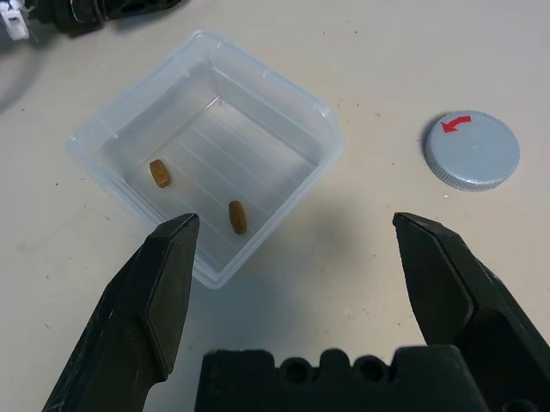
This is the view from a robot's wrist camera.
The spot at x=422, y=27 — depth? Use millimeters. roughly 258 mm
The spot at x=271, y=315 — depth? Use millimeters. roughly 183 mm
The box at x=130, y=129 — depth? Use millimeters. roughly 204 mm
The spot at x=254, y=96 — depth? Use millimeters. roughly 217 mm
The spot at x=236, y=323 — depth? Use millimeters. roughly 183 mm
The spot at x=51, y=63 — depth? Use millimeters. roughly 274 mm
